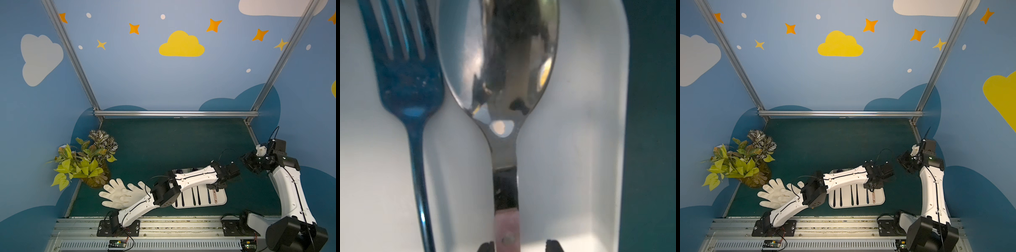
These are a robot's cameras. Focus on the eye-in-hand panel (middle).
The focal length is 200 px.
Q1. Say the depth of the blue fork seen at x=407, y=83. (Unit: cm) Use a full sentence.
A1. The blue fork seen at x=407, y=83 appears at a camera distance of 8.1 cm.

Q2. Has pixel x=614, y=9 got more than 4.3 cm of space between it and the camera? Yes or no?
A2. Yes.

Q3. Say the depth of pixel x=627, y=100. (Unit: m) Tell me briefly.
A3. Pixel x=627, y=100 lies at roughly 0.098 m from the camera.

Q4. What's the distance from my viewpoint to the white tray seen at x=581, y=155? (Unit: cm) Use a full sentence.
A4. The white tray seen at x=581, y=155 has a depth from the camera of 10.0 cm.

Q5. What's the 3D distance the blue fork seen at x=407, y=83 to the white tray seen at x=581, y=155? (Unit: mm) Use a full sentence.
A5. The distance of the blue fork seen at x=407, y=83 from the white tray seen at x=581, y=155 is about 84 mm.

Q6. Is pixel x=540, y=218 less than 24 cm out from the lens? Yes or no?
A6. Yes.

